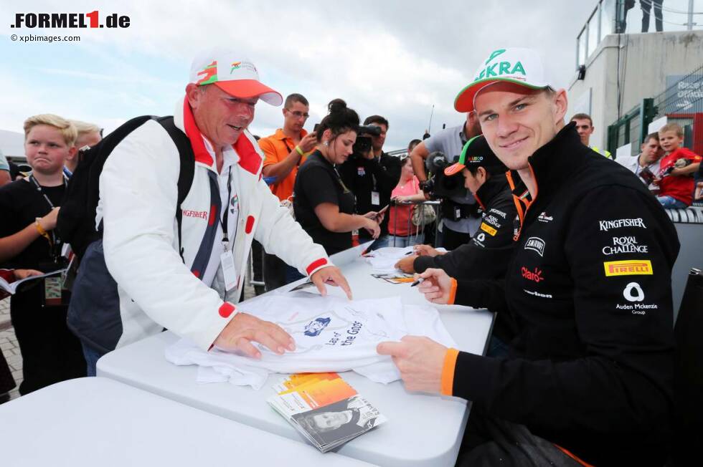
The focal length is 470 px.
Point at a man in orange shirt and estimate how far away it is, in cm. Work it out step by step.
Position in the image: (285, 168)
Opposite edges: (270, 289), (295, 94)
Size in pixels = √((295 - 270)² + (289 - 94)²) = 197 px
Real size ≈ 122.8 cm
Depth = focal length · real size / size in pixels = 470 · 122.8 / 197 = 293.0 cm
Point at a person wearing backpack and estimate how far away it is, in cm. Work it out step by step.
Position in the image: (193, 229)
Opposite edges: (92, 369), (240, 55)
Size in pixels = √((240 - 92)² + (369 - 55)²) = 347 px
Real size ≈ 82.6 cm
Depth = focal length · real size / size in pixels = 470 · 82.6 / 347 = 111.9 cm
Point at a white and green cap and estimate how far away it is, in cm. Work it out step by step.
Position in the image: (504, 71)
Opposite edges: (454, 99), (541, 59)
Size in pixels = √((541 - 454)² + (99 - 59)²) = 96 px
Real size ≈ 21.0 cm
Depth = focal length · real size / size in pixels = 470 · 21.0 / 96 = 102.8 cm
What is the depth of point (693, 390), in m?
0.984
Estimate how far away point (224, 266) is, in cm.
127.6
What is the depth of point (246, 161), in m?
1.423
